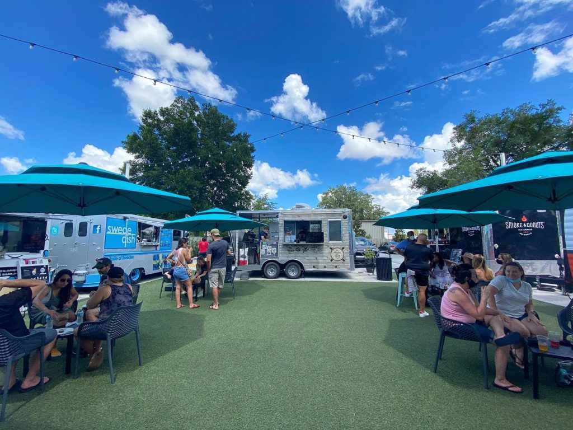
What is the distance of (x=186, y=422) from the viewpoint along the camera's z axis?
2.16 metres

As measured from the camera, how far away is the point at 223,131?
20.2 m

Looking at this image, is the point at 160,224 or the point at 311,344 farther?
the point at 160,224

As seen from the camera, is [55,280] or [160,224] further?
[160,224]

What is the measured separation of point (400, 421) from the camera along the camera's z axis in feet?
7.07

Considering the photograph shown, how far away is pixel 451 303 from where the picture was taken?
3.03m

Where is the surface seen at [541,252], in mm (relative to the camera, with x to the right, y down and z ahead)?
(7595, 1109, 7832)

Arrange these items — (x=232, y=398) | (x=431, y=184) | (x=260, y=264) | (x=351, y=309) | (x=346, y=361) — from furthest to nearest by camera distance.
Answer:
(x=431, y=184) → (x=260, y=264) → (x=351, y=309) → (x=346, y=361) → (x=232, y=398)

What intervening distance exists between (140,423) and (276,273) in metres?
7.30

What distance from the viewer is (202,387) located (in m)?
2.68

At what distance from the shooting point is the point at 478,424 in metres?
2.11

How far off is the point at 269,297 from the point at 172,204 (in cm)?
354

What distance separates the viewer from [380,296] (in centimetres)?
678

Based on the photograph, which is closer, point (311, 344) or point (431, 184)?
point (311, 344)

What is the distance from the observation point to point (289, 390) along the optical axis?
2.61 meters

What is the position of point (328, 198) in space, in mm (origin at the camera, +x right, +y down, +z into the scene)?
(6057, -2398, 38188)

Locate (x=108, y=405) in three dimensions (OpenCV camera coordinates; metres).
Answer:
(-1.63, 1.74, 2.40)

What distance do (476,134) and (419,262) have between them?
1955cm

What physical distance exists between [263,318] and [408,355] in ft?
8.34

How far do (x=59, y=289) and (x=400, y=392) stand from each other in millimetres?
4164

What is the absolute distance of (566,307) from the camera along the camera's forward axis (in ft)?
10.3

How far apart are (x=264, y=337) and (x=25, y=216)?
644 centimetres

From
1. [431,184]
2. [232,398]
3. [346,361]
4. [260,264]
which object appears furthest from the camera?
[431,184]
